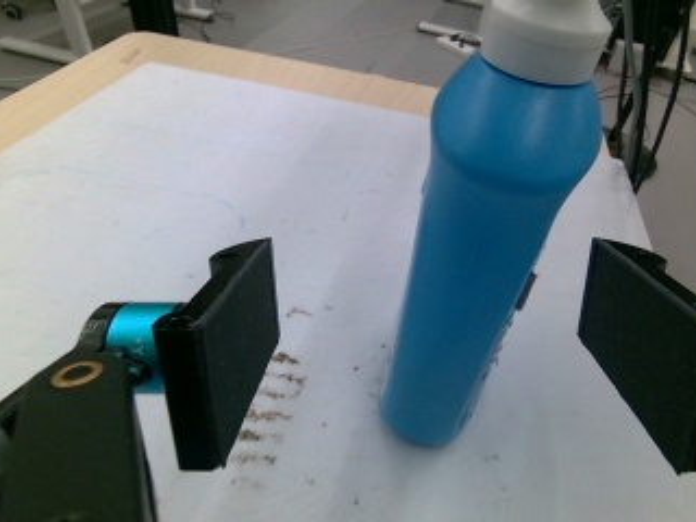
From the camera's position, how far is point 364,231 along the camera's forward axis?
0.342 meters

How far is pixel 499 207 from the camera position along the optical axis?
13.1 centimetres

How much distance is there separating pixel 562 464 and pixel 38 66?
83.20 inches

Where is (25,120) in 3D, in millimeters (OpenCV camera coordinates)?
(-276, -121, 430)

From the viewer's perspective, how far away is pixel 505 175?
125 millimetres

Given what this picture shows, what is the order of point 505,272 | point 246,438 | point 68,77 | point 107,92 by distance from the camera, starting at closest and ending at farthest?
1. point 505,272
2. point 246,438
3. point 107,92
4. point 68,77

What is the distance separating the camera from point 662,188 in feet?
5.575

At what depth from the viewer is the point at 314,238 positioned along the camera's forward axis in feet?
1.094

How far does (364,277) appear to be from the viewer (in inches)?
12.20

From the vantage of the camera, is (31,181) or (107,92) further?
(107,92)

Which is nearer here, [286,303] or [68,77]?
[286,303]

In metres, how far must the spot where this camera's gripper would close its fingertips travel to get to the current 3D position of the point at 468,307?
0.052

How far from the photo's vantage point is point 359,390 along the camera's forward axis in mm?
249

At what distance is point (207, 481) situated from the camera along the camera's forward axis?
0.213 m

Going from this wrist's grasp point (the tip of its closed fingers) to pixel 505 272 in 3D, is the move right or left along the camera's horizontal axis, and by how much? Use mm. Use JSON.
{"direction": "right", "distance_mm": 31}

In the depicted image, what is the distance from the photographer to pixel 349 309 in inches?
11.38

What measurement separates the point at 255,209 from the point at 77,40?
175.1 cm

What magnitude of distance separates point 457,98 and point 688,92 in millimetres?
3050

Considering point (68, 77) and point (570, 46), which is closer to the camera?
point (570, 46)

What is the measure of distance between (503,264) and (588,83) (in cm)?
5.7

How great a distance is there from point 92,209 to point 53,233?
0.030 meters

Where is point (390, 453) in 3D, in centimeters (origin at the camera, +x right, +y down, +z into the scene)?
(2.1, 9.2, 22.5)

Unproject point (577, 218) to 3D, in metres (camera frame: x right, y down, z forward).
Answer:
(0.189, -0.035, 0.372)

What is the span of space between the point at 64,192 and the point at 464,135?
321 mm

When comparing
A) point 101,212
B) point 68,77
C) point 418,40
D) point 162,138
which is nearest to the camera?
point 101,212

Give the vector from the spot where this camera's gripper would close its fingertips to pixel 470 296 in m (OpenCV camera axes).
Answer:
(0.022, 0.005, 0.043)

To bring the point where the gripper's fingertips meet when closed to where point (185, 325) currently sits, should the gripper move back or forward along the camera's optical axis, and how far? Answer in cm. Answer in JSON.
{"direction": "back", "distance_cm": 3.9}
